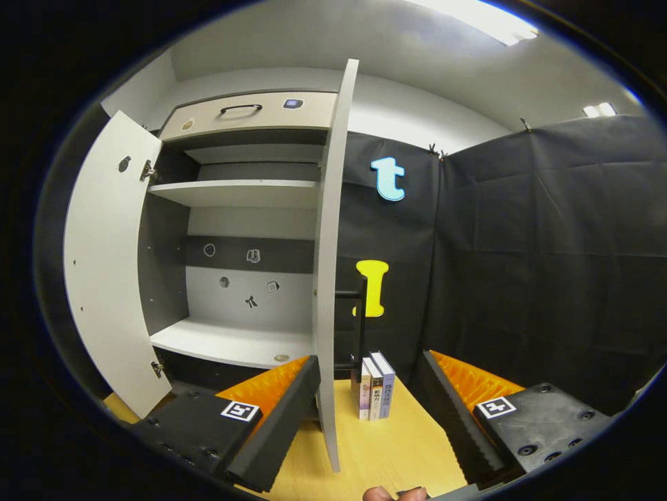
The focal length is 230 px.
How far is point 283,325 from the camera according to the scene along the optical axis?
741 millimetres

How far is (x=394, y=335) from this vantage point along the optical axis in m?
1.148

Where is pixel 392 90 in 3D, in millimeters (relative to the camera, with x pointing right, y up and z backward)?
(485, 1760, -1557)

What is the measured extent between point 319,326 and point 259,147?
1.939 ft

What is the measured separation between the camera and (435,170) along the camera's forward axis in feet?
3.940

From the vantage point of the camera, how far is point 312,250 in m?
0.759

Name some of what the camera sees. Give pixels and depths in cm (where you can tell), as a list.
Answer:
- wooden table (393, 445)
- handle (242, 105): 40.8 cm
- black stand (360, 321)

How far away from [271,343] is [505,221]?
1.029 m

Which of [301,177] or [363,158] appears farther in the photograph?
[363,158]

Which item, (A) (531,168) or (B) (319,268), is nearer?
(B) (319,268)

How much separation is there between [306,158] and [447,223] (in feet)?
2.822

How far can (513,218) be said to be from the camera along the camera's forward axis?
695 mm

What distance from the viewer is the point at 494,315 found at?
73.0 centimetres

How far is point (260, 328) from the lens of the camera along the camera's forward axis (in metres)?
0.696

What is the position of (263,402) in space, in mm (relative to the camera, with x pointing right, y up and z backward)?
(-38, -82, -81)

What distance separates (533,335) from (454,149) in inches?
57.97

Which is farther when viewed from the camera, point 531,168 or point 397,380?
point 397,380

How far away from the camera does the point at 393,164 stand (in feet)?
3.678
